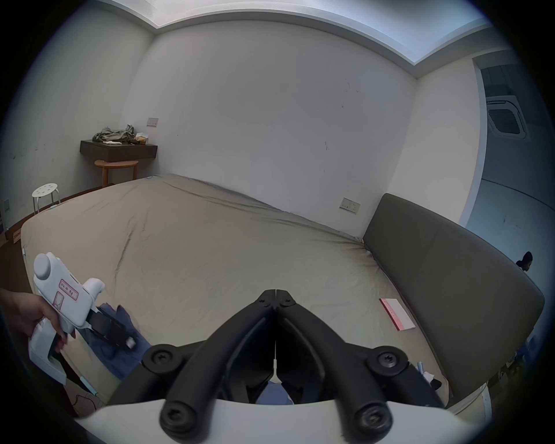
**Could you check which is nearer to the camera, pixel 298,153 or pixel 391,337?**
pixel 391,337

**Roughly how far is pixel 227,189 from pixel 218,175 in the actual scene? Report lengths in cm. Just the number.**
16.4

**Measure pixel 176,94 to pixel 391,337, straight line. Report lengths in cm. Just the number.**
238.6

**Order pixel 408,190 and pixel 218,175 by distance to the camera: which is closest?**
pixel 408,190

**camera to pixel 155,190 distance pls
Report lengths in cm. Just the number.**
92.8

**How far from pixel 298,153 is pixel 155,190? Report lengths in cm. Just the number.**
113.7

